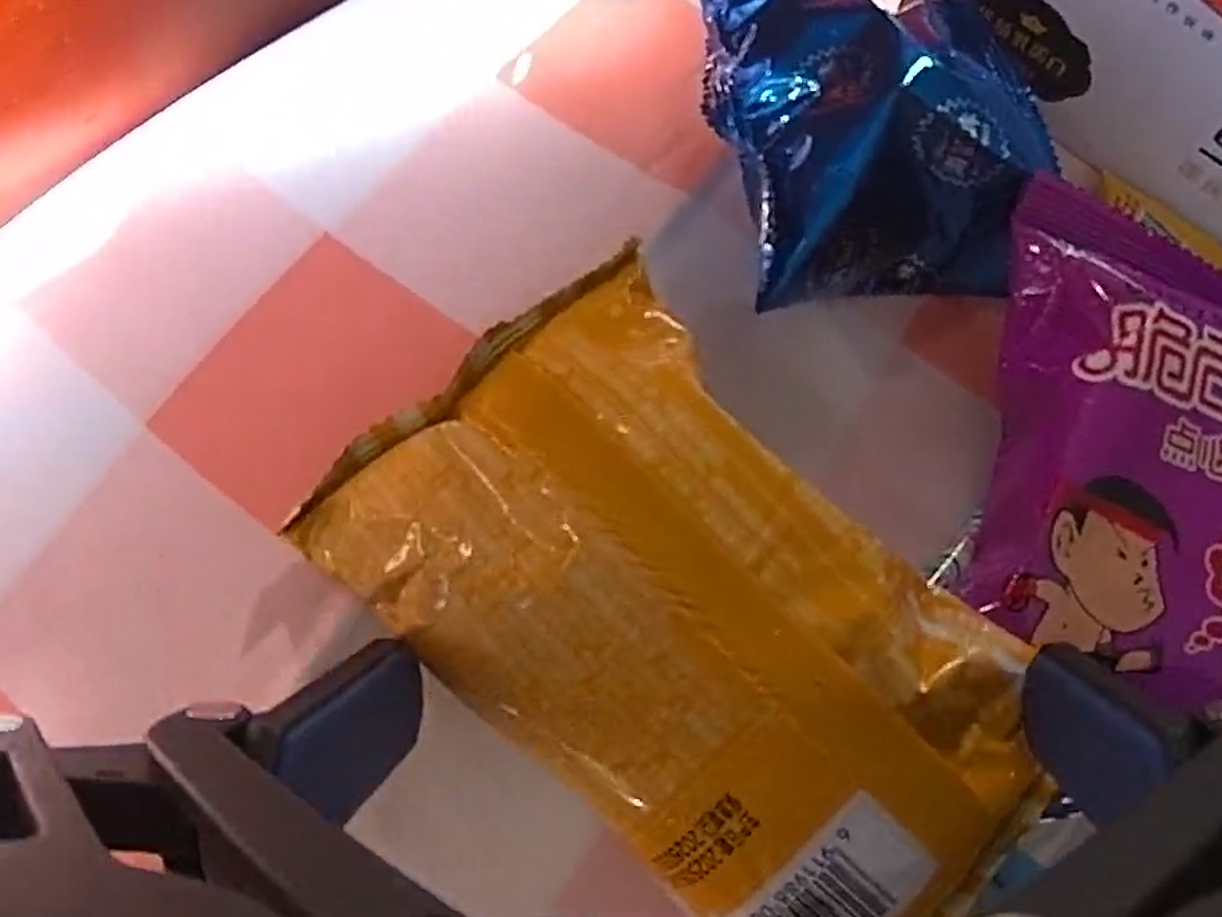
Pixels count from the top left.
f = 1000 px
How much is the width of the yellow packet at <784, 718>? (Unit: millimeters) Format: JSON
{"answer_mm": 56}
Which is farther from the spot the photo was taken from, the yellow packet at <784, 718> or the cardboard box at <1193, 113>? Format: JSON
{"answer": "cardboard box"}
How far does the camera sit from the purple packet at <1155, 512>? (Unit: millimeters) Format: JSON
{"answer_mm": 168}
